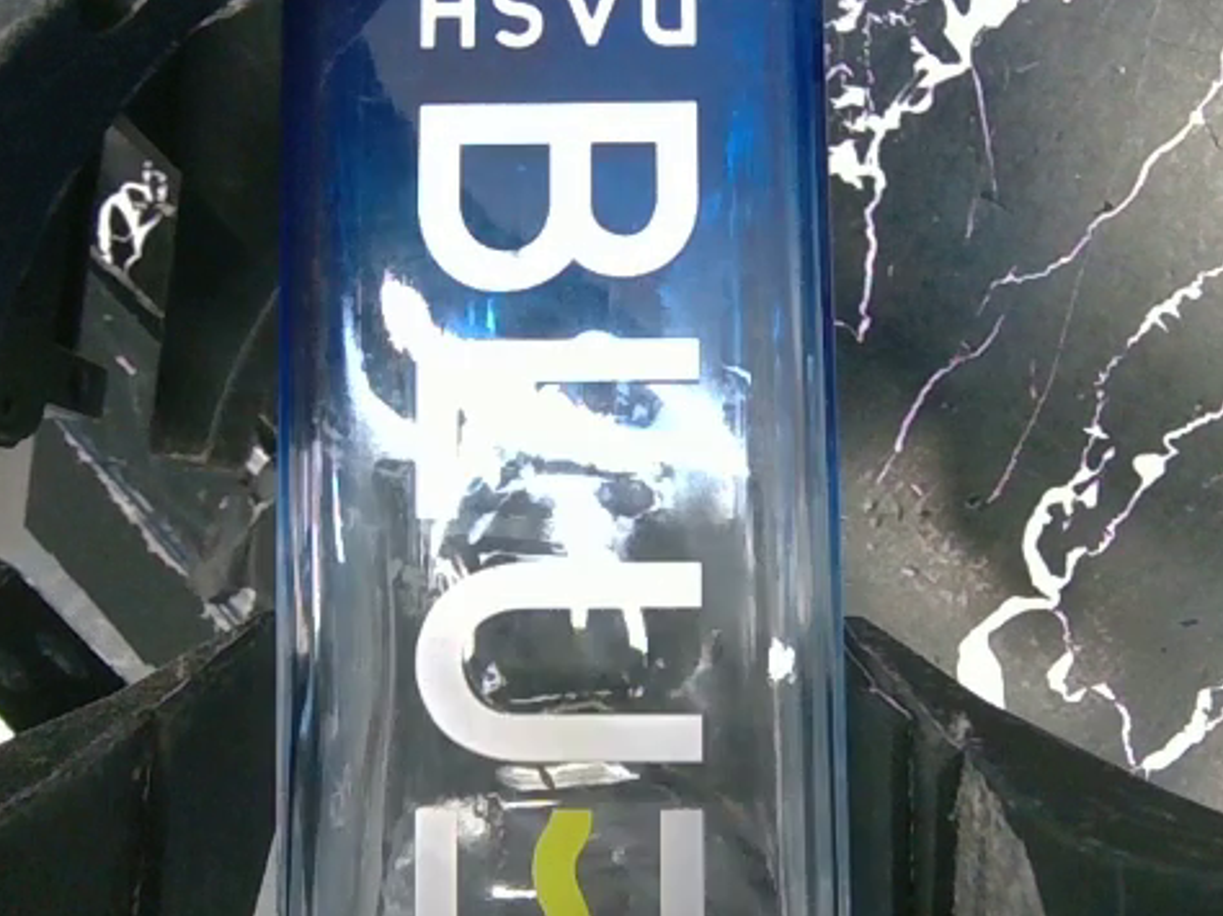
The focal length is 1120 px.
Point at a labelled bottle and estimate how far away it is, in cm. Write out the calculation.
Position in the image: (566, 726)
Edges: (284, 494), (834, 491)
Span in pixels = √((834 − 284)² + (494 − 491)²) = 550 px
True span ≈ 5.7 cm
Depth = focal length × true span ÷ span in pixels = 1120 × 5.7 ÷ 550 = 11.6 cm
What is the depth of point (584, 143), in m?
0.116
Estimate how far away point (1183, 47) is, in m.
0.258
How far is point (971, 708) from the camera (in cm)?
10.5
